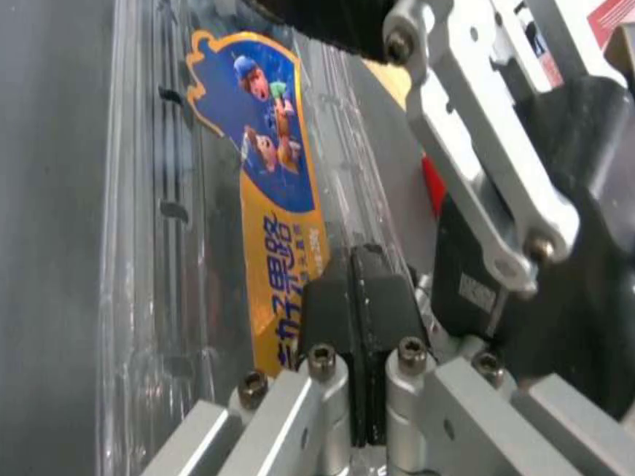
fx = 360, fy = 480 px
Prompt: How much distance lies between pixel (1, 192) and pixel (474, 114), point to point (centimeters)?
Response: 11.6 cm.

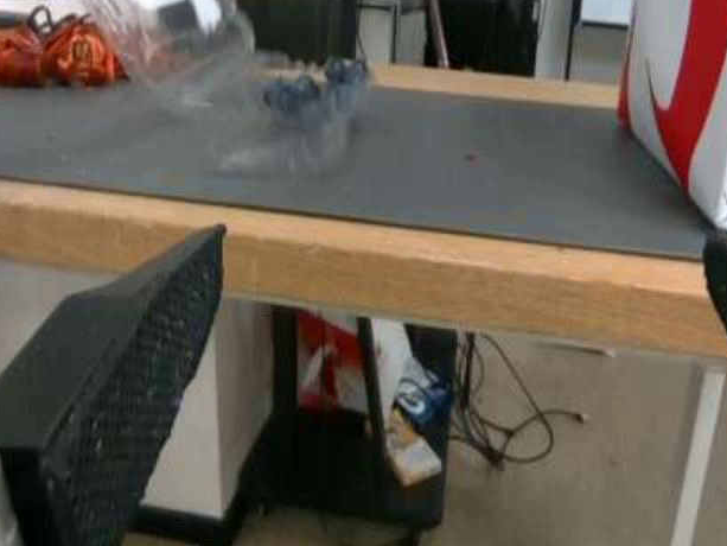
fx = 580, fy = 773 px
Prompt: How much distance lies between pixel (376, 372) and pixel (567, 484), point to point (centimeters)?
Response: 51.5 cm.

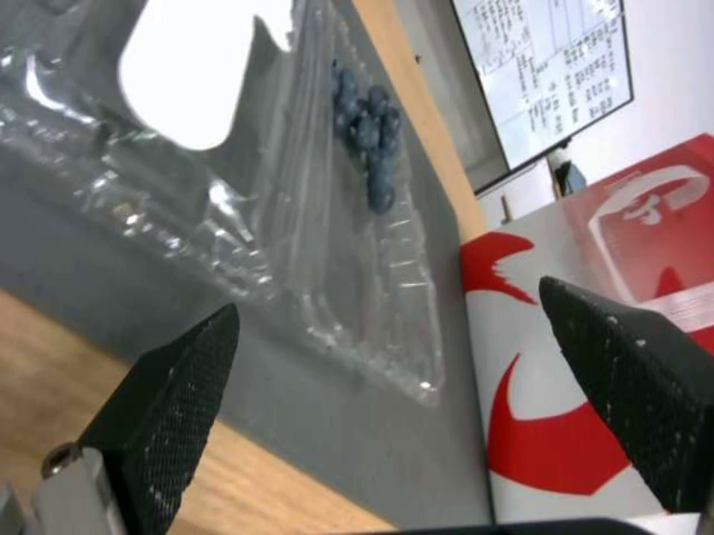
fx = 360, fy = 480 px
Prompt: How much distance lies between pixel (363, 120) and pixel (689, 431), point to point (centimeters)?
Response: 23.0 cm.

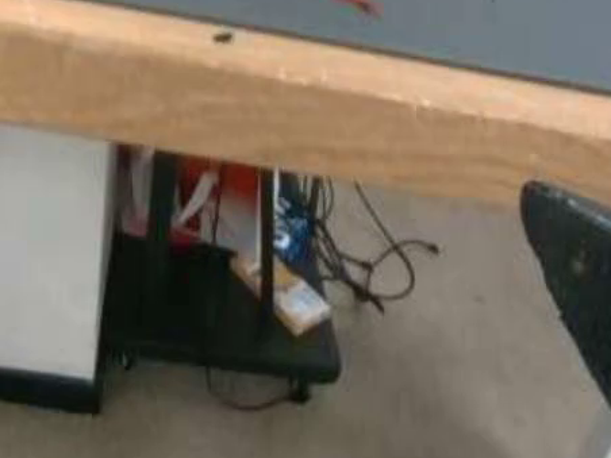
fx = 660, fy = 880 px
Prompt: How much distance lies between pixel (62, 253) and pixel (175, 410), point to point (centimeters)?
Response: 30.7 cm.

